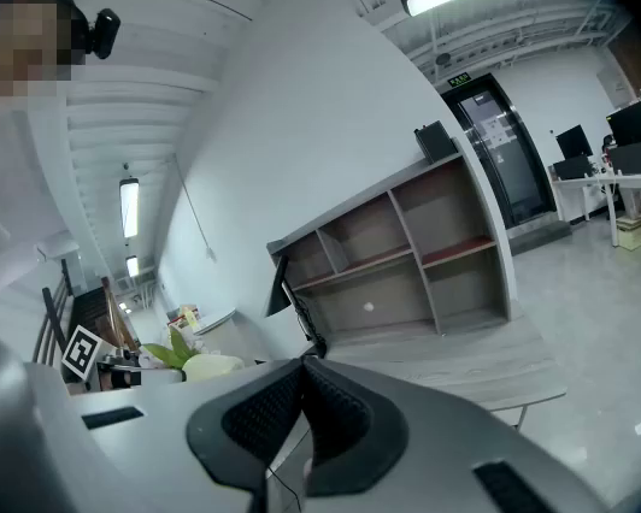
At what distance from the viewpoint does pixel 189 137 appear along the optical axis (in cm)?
138.4

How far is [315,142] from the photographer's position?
793mm

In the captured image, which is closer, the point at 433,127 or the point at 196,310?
the point at 433,127

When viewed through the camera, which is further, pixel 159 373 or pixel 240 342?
pixel 240 342

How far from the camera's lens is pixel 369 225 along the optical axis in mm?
764

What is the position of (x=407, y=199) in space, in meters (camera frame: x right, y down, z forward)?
(0.332, -0.220, 0.652)

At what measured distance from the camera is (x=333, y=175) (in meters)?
0.79

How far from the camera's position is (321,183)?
2.736 feet

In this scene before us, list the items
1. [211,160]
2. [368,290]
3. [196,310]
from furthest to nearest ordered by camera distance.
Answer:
[196,310], [211,160], [368,290]

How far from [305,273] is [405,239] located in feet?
1.79

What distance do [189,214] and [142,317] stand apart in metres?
4.16

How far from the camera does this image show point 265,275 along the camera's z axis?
1.24m

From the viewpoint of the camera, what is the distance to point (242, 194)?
1.16 meters

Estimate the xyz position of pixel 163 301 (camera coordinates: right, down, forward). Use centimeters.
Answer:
(-409.4, 112.2, 369.5)

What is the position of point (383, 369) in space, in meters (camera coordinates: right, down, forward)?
(0.225, 0.386, 0.549)

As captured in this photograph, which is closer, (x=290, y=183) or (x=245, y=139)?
(x=290, y=183)

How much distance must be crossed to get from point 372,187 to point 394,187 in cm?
15.7

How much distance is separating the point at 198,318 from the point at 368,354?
2238mm

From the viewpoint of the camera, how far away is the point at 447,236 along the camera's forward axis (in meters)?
0.61

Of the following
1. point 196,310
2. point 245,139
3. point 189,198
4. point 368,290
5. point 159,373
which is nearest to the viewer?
point 159,373

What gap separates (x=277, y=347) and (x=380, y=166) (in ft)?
5.01

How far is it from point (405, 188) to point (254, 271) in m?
1.11

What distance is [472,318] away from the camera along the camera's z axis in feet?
1.82
